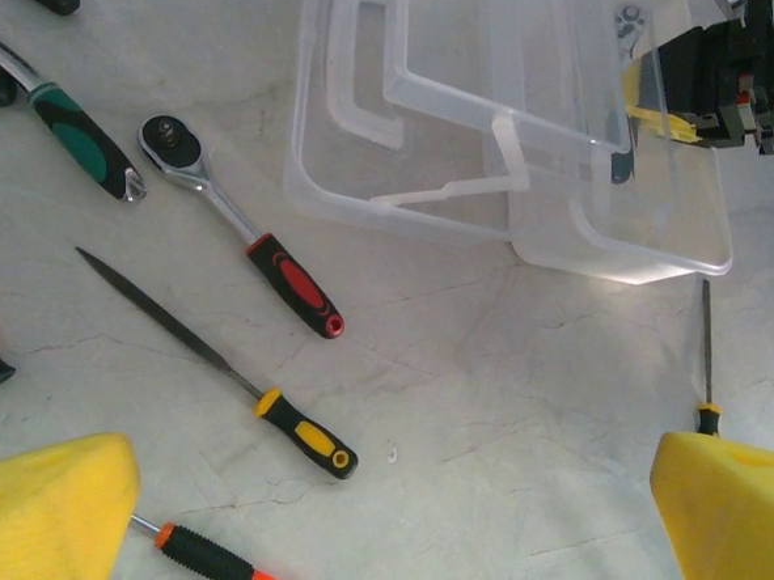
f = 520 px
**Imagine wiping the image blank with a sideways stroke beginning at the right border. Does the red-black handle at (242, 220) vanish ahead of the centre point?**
no

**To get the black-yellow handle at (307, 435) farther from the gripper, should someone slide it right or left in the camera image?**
left

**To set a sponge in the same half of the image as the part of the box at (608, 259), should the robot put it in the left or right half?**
right

